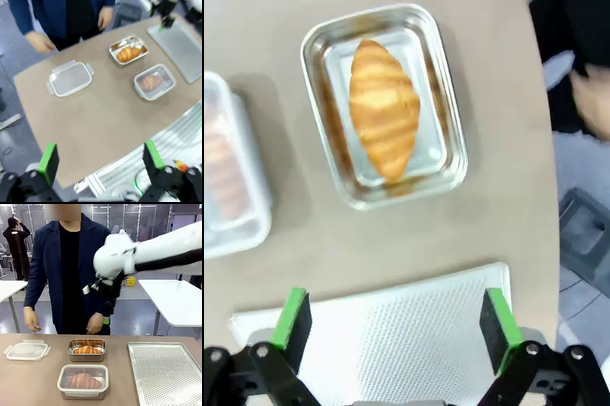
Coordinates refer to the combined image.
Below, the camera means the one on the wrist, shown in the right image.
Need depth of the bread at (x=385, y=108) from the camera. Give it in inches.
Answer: I'd say 10.7 inches.
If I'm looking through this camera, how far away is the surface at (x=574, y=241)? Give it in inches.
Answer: Around 49.9 inches.
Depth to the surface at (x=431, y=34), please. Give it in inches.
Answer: 10.1 inches from the camera.
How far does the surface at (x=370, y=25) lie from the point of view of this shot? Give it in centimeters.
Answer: It's roughly 26.7 centimeters from the lens.
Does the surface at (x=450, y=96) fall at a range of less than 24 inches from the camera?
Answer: Yes
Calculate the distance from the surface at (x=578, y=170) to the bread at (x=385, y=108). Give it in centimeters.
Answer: Around 132.2 centimeters.
